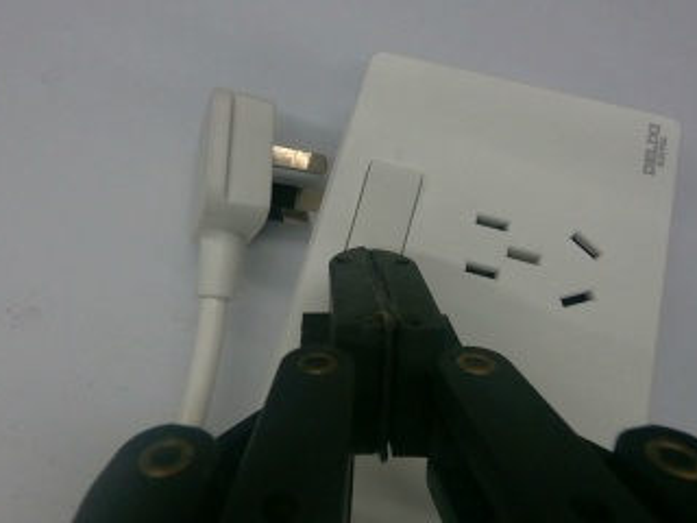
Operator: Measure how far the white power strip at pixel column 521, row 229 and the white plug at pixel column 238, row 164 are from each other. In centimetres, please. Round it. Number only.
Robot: 7
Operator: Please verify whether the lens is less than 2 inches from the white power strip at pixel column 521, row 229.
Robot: no
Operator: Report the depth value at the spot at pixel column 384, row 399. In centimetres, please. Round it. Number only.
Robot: 8
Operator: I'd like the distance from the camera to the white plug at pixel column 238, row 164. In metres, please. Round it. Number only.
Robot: 0.11
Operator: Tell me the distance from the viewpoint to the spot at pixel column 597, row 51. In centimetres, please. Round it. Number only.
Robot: 16
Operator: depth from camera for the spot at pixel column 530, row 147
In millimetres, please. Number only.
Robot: 123
